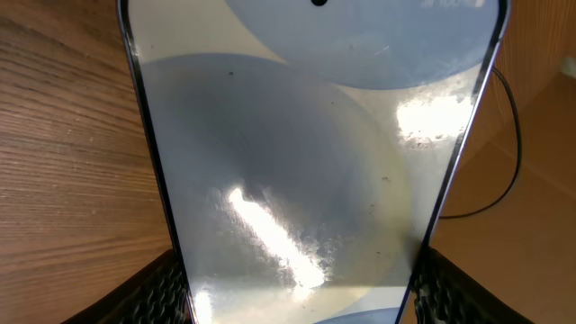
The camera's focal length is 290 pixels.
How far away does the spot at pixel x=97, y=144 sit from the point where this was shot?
around 192 millimeters

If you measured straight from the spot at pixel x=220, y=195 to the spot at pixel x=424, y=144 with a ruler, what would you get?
around 55 millimeters

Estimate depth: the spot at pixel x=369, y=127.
around 72 millimeters

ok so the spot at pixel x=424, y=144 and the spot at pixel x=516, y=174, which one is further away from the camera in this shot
the spot at pixel x=516, y=174

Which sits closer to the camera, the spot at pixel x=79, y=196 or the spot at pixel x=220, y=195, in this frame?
the spot at pixel x=220, y=195

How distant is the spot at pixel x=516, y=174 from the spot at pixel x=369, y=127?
around 857 millimeters

